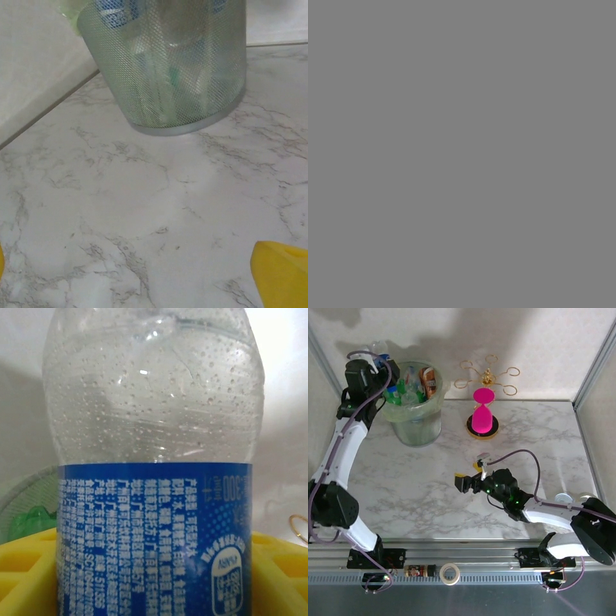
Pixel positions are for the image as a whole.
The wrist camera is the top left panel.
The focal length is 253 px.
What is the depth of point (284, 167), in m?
0.28
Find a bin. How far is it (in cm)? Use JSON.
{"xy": [177, 90], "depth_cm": 33.3}
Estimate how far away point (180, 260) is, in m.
0.24
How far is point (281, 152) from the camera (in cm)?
29.2
